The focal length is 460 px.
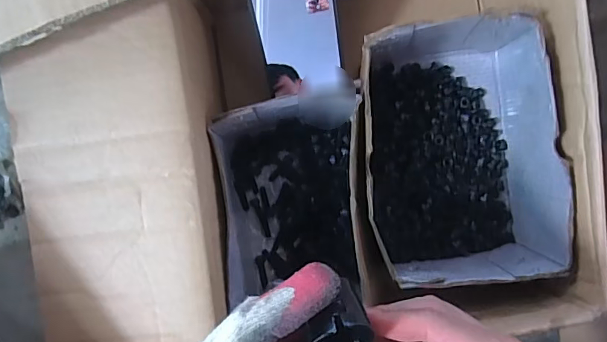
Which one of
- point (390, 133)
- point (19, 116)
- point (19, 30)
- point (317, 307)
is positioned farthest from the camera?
point (390, 133)

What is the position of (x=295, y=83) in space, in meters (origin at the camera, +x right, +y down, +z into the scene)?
(-0.008, -0.082, 0.432)

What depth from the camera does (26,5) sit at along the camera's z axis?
1.004ft

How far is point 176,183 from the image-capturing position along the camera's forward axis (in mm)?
336

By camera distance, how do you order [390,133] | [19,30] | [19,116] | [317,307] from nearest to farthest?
[317,307] < [19,30] < [19,116] < [390,133]

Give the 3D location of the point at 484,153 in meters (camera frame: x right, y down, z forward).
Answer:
(0.176, -0.017, 0.450)

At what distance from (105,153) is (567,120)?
35.7 centimetres

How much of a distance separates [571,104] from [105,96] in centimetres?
35.4

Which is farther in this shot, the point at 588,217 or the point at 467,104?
the point at 467,104

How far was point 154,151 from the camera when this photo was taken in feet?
1.101

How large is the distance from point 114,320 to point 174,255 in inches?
2.61

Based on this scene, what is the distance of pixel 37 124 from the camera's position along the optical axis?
13.38 inches

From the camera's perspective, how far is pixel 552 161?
0.369 m

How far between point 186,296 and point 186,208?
0.065 m

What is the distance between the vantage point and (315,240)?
0.457 metres

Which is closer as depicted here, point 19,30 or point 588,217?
point 19,30

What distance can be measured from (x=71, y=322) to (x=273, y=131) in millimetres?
235

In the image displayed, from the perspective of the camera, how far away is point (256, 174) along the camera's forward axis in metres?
0.460

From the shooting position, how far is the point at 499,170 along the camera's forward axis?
451mm

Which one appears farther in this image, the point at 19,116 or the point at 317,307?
the point at 19,116

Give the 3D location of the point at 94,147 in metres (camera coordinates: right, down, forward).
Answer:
(-0.153, -0.017, 0.338)

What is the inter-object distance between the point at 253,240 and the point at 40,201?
18.9cm

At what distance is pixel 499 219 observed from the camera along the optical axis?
45.4cm
